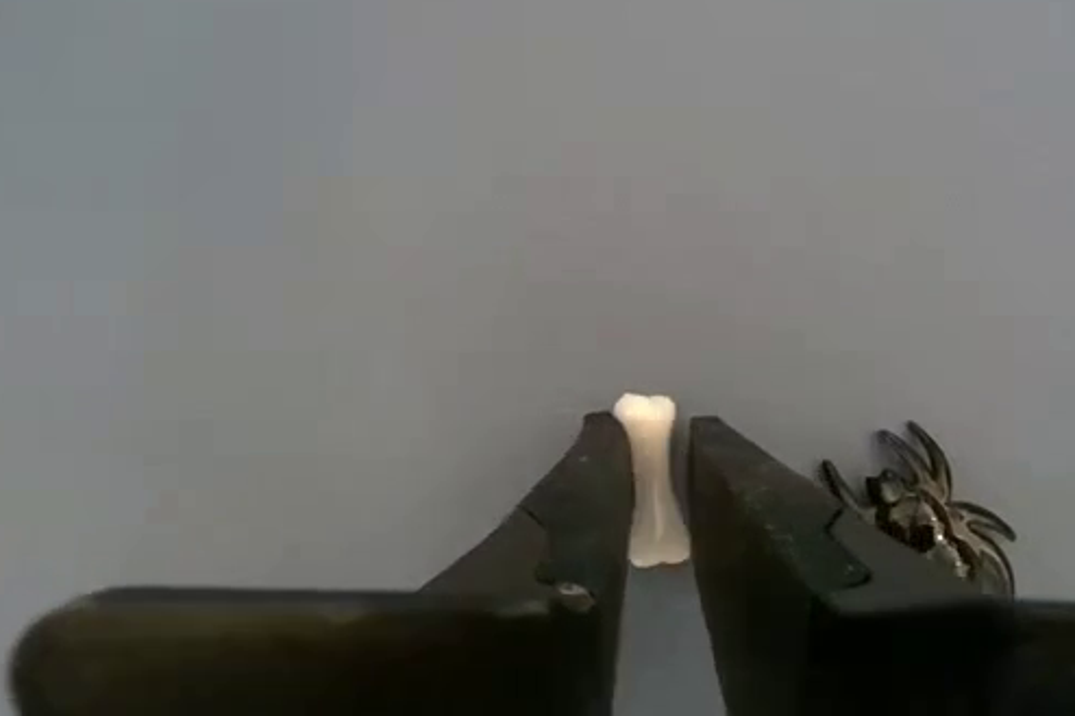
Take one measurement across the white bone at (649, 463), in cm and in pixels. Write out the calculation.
Physical size ≈ 2.2 cm
Edge pixels: (643, 397), (660, 561)
Apparent size = sqrt((660 - 643)^2 + (561 - 397)^2) = 165 px
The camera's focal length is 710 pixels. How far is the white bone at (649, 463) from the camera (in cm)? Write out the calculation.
Distance from the camera = focal length * physical size / apparent size = 710 * 2.2 / 165 = 9.5 cm
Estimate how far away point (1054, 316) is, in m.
0.100
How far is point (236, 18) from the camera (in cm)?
11.2
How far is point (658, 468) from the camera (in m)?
0.097
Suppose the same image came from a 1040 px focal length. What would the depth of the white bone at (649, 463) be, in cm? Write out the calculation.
Distance from the camera = focal length * physical size / apparent size = 1040 * 2.2 / 165 = 13.9 cm
